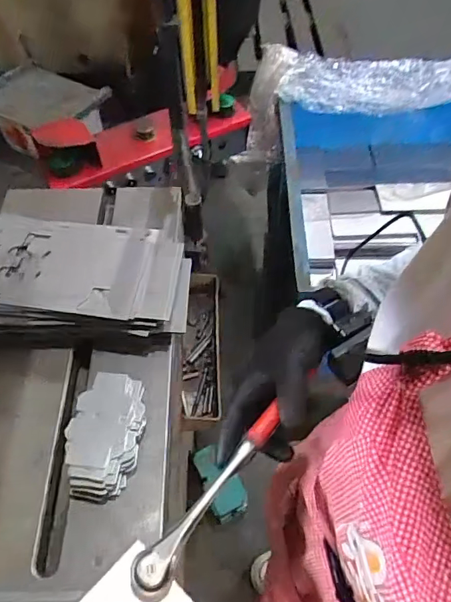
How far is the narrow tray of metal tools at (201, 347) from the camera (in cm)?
90.8
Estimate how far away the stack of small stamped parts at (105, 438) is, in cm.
52.9
